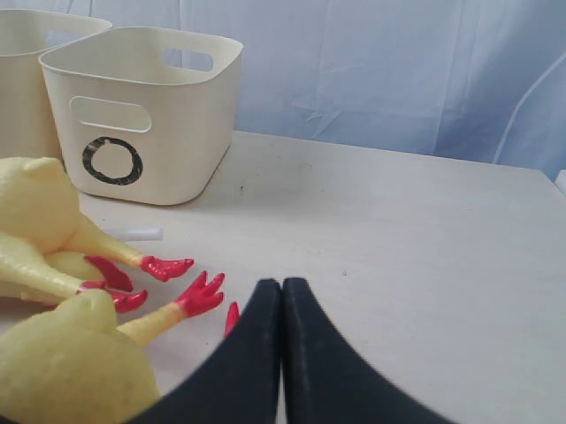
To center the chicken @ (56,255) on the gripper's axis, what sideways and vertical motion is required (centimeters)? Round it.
Left by 16 centimeters and down by 8 centimeters
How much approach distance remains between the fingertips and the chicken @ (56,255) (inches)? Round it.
7 inches
